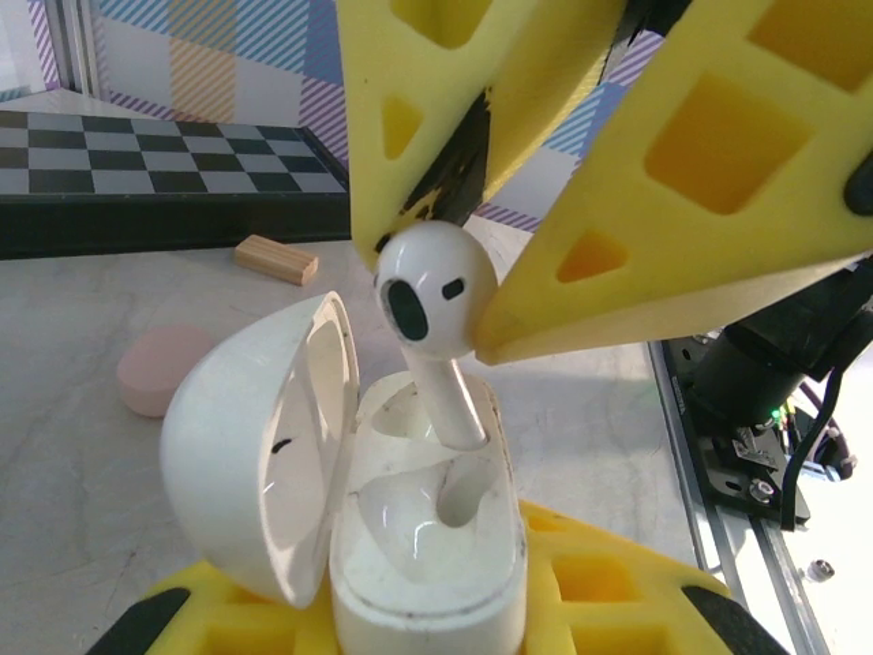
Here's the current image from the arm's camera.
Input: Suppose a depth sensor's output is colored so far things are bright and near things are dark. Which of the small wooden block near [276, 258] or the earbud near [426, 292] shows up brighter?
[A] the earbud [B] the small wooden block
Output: [B]
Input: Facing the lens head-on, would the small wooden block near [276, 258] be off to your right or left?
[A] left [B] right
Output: [B]
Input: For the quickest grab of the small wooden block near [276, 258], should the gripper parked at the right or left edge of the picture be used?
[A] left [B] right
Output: [A]
